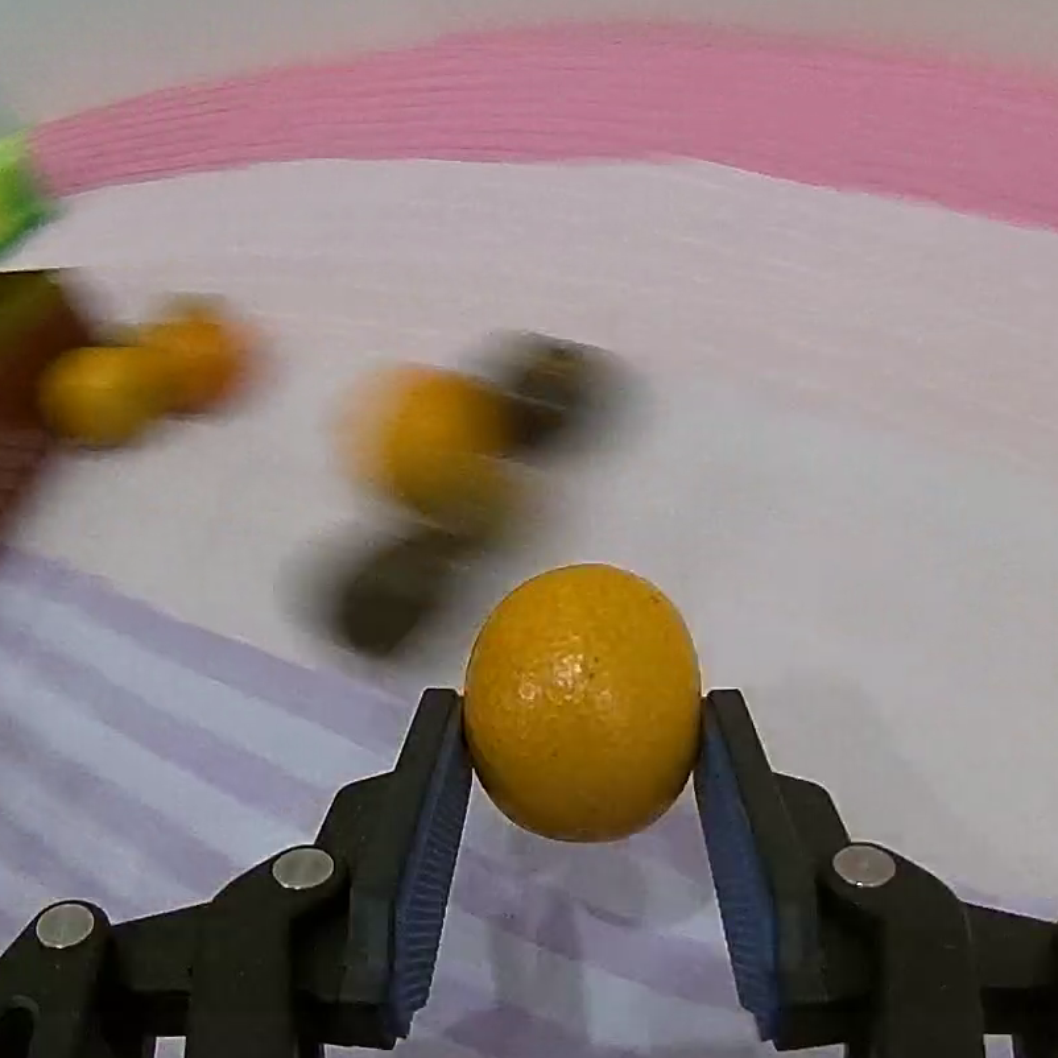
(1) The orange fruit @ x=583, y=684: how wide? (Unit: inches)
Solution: Approximately 1.3 in.
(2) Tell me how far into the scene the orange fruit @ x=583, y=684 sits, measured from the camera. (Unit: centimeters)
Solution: Depth: 10.9 cm.
